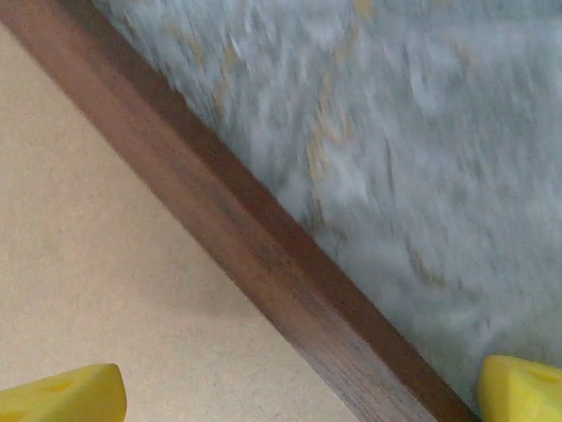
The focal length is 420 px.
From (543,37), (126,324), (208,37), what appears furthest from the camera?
(126,324)

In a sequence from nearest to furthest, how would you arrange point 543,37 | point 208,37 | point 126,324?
point 543,37
point 208,37
point 126,324

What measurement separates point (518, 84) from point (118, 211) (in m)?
0.103

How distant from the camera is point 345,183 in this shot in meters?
0.095

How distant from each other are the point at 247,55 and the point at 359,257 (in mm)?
54

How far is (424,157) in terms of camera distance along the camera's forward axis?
8.8 cm

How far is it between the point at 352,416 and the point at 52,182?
0.107 m

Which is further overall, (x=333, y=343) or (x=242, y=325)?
(x=242, y=325)

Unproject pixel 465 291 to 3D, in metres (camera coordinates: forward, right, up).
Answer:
(0.090, 0.041, -0.018)

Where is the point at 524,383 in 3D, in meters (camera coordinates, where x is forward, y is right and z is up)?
(0.074, 0.045, -0.032)

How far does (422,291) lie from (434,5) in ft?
0.197

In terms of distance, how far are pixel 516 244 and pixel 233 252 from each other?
6.0cm

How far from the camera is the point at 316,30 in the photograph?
9.1cm

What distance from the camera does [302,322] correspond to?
8.9cm

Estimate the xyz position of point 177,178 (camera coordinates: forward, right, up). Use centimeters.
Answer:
(9.2, -2.3, 0.7)

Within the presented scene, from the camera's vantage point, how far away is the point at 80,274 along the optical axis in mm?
128

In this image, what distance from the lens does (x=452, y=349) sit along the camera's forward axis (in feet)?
0.306

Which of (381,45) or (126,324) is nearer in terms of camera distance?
(381,45)

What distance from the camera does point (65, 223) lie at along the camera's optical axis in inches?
4.99

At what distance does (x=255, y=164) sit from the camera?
10.3 cm

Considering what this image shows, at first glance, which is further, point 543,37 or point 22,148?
point 22,148

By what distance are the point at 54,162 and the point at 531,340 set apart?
0.437 feet

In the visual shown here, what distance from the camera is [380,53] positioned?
0.285 ft
